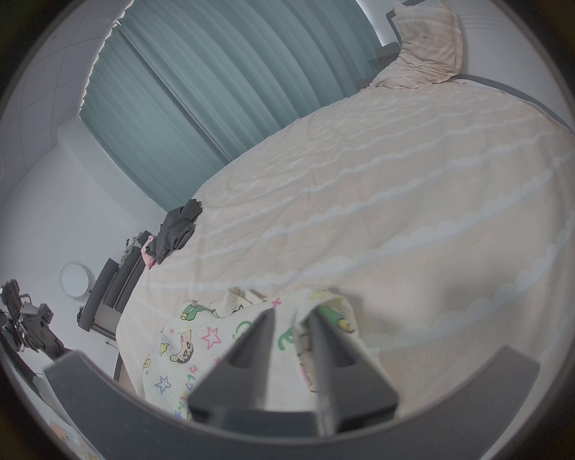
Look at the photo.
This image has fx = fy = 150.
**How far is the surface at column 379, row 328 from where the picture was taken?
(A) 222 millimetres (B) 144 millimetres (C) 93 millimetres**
C

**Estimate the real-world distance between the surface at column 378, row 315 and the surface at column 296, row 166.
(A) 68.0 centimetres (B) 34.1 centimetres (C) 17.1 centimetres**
B

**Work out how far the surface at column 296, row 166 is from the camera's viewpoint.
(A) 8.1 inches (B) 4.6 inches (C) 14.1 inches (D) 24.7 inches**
C

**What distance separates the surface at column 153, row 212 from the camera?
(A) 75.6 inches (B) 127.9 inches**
A

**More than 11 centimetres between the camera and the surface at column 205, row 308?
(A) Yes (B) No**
A

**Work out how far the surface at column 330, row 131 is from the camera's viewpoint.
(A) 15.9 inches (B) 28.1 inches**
A

